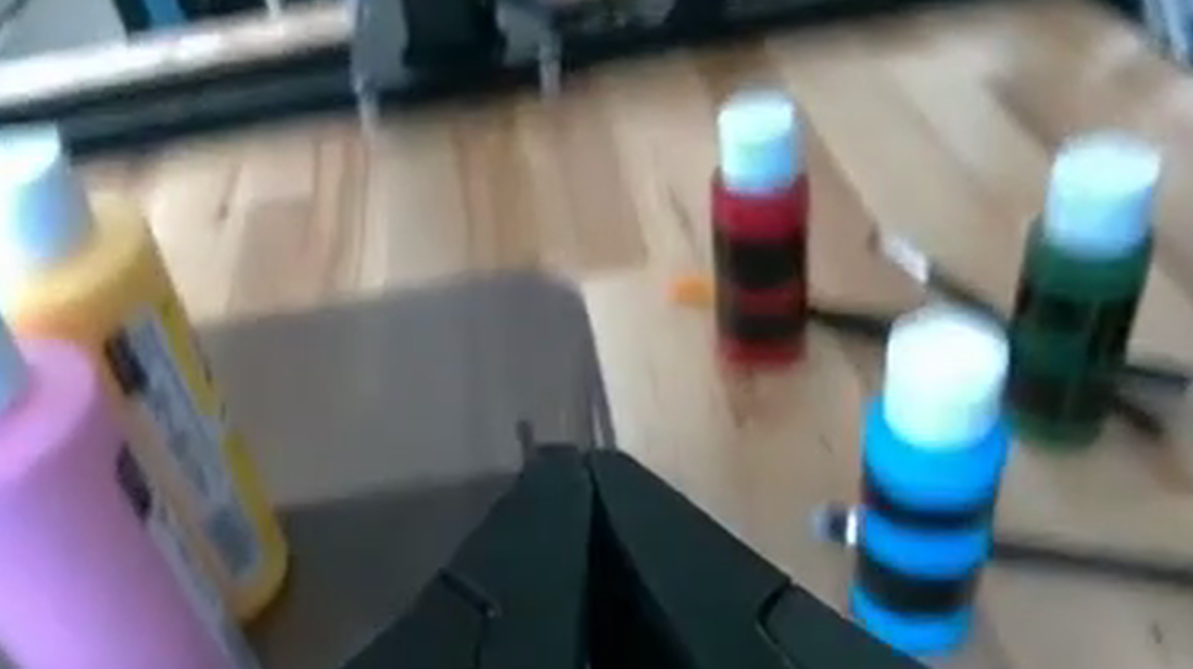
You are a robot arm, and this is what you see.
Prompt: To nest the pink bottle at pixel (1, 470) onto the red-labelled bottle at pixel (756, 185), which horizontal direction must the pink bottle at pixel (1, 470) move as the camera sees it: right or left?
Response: right

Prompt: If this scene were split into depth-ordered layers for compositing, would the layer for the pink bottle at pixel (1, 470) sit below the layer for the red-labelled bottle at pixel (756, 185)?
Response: no

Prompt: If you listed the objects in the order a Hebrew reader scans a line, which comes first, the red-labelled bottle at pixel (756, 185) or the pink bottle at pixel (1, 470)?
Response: the red-labelled bottle

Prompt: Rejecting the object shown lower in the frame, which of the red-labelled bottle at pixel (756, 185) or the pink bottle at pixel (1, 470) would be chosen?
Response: the red-labelled bottle

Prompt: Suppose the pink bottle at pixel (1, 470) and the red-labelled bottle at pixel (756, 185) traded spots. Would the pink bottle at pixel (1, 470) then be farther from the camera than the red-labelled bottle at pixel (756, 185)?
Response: yes

